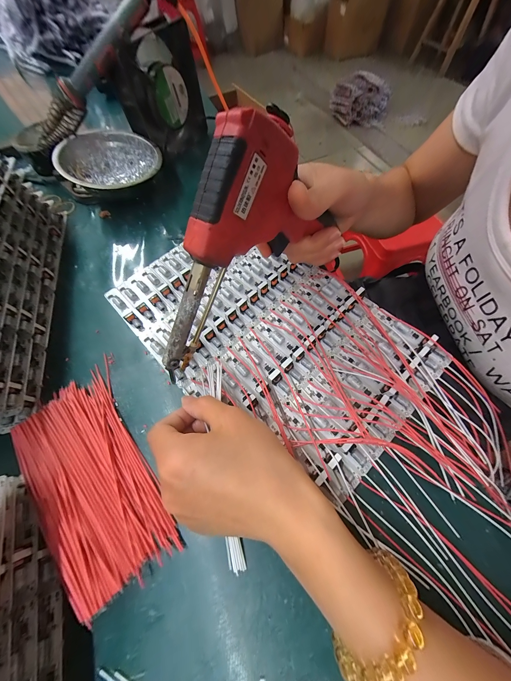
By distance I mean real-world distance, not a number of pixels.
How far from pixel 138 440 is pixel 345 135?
2.047 metres

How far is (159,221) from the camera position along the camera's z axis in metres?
0.308

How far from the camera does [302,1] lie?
1.369 meters

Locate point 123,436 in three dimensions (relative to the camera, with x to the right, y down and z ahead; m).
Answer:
(-0.113, 0.082, 0.195)

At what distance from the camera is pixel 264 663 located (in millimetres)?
136

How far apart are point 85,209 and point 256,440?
16.26 inches

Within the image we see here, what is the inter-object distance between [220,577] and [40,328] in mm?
278

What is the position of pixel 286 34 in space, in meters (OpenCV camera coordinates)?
(0.201, -1.957, 1.464)

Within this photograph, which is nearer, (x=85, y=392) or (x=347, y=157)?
(x=85, y=392)

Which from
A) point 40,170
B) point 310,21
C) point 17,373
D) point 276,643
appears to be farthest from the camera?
point 310,21

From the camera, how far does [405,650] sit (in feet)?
0.300

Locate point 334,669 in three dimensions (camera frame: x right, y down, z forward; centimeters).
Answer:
(4.6, 19.2, 13.4)

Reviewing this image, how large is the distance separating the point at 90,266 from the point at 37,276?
0.053 m

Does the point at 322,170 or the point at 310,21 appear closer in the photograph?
the point at 322,170

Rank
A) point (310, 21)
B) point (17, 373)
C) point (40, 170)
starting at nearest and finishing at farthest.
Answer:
point (17, 373), point (40, 170), point (310, 21)

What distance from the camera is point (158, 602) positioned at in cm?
15.1

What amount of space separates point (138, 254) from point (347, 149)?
177.4 cm

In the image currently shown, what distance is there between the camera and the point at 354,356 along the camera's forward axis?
210 mm

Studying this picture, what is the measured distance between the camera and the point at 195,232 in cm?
14.0

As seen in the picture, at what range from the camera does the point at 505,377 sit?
0.650 ft

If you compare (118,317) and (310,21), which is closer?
(118,317)

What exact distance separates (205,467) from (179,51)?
0.431m

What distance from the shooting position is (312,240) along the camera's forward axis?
0.635ft
